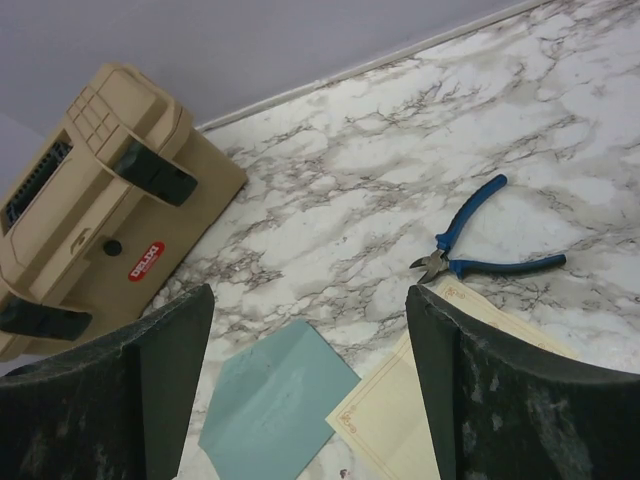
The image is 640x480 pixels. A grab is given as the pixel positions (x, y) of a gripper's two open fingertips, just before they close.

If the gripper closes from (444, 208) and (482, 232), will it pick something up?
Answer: Yes

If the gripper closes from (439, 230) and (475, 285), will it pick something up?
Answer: Yes

